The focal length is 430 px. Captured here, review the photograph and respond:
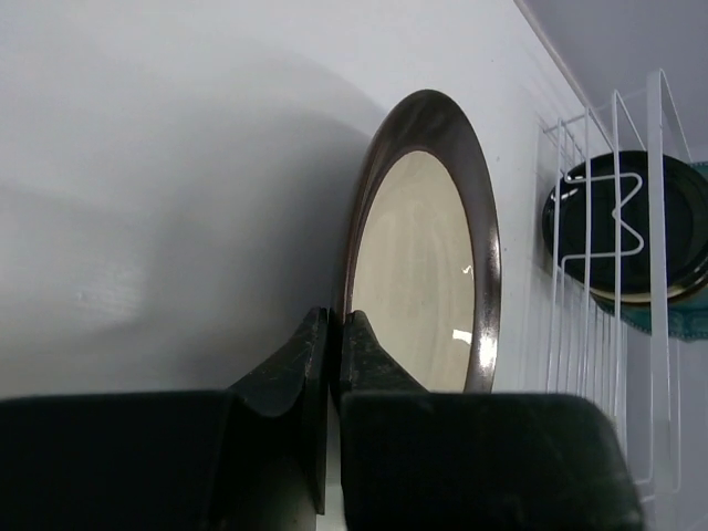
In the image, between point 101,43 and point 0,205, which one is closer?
point 0,205

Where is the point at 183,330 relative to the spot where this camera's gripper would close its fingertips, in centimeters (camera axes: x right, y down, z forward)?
(-6.4, 0.7, 2.4)

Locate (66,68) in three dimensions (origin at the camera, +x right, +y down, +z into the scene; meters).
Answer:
(-0.102, -0.071, 0.150)

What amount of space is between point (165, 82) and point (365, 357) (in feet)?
0.481

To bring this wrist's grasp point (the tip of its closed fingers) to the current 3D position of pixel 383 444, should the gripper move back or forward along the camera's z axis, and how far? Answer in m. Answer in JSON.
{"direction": "back", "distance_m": 0.117}

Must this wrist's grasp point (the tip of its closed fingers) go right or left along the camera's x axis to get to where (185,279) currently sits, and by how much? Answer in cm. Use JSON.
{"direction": "left", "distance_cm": 6.4}

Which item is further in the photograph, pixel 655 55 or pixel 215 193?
pixel 655 55

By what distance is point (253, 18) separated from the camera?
209 mm

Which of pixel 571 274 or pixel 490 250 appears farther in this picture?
pixel 571 274

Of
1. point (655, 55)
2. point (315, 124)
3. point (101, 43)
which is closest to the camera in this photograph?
point (101, 43)

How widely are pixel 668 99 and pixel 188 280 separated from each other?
505 mm

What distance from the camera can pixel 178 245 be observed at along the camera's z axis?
17.5 cm

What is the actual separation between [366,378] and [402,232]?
126 millimetres

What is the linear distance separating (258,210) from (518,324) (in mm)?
290

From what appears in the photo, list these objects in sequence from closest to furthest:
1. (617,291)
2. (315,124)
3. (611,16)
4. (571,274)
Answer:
1. (315,124)
2. (617,291)
3. (571,274)
4. (611,16)

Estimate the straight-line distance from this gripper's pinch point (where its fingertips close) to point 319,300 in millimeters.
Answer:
79

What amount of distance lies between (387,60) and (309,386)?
25.6 centimetres

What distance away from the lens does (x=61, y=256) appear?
0.145m

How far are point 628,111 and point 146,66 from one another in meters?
0.735

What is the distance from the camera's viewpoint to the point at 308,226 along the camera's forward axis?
8.88 inches

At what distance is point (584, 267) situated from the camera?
1.372ft

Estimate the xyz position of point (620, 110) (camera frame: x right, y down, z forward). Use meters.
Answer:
(0.415, -0.255, 0.675)

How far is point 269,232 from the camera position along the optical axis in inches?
8.16

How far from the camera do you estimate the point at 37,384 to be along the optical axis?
0.138 metres

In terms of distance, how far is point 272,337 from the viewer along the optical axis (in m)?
0.205

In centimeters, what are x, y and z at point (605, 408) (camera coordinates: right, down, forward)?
(34.3, 18.9, 59.1)

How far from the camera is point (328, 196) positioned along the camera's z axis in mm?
237
